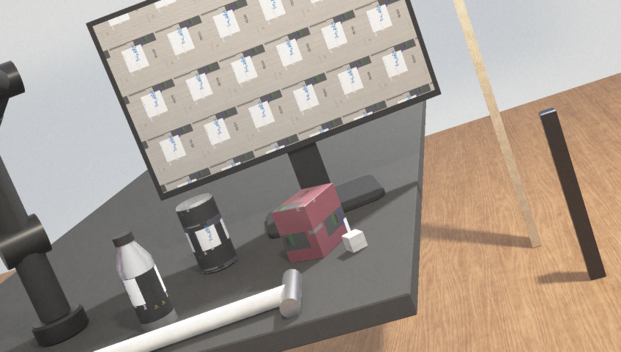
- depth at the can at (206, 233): 1.30 m.
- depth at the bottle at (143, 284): 1.13 m.
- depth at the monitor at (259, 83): 1.40 m.
